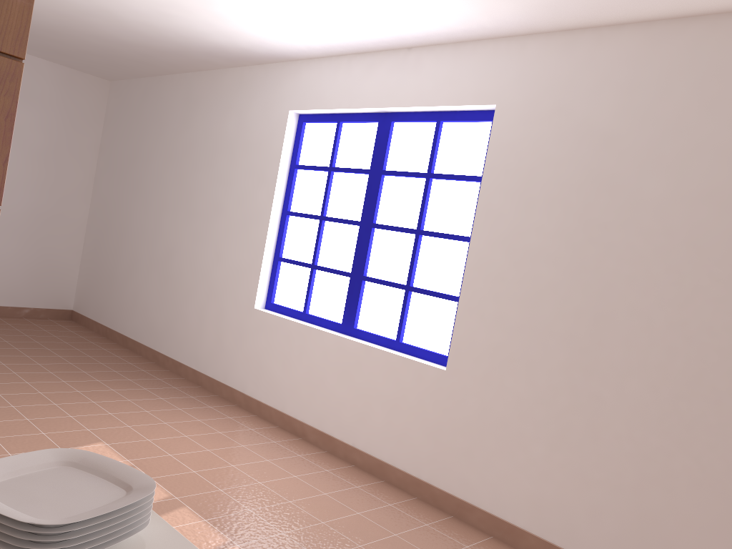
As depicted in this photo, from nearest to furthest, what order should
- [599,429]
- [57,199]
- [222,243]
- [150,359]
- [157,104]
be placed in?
[599,429] < [222,243] < [150,359] < [157,104] < [57,199]

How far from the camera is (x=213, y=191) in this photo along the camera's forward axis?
5.06 metres

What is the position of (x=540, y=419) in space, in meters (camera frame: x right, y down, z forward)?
(0.82, 0.69, 3.00)

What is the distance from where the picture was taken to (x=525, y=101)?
3221 millimetres

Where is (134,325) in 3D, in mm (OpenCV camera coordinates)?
(-2090, 460, 5710)

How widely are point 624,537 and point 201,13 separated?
11.8 ft

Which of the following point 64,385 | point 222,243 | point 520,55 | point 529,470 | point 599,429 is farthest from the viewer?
point 222,243

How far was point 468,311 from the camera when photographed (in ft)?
10.9

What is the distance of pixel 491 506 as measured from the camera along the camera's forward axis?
3133 millimetres

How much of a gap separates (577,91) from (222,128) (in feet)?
9.74

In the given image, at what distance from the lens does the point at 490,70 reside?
338 cm

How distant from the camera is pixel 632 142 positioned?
2.83 metres

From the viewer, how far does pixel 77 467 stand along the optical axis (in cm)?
97

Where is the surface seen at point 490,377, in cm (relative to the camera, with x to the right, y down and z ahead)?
(63, 52, 321)

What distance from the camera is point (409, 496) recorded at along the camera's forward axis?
342cm

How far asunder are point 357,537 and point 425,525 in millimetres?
422

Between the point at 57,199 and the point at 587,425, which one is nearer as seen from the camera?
the point at 587,425

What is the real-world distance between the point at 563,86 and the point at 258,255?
2423 mm

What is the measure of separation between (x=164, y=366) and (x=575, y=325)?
358cm

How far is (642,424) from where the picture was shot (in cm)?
269

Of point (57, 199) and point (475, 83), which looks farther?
point (57, 199)

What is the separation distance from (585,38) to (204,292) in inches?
130

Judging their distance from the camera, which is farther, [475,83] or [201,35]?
[201,35]
